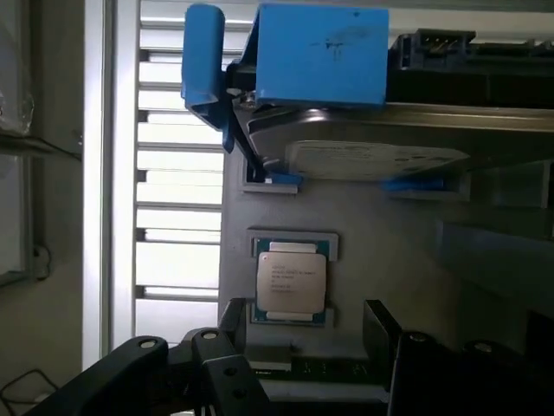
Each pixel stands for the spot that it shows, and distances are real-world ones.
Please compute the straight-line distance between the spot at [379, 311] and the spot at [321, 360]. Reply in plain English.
Best guess: 11.1 cm.
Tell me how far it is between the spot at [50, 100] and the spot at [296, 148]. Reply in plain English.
Estimated: 120.0 cm.
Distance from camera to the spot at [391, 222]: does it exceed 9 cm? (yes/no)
yes
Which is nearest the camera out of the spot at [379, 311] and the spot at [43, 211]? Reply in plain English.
I'd say the spot at [379, 311].
